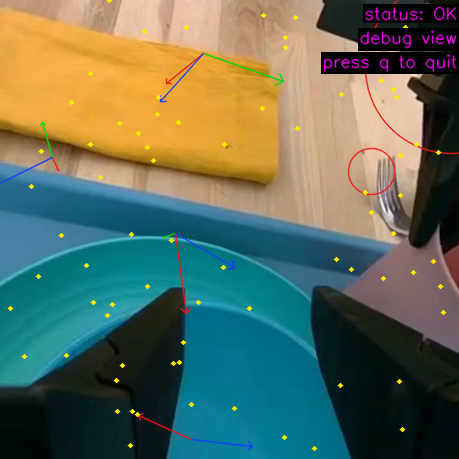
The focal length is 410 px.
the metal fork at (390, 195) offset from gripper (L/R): 146 mm to the right
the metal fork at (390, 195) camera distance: 353 mm
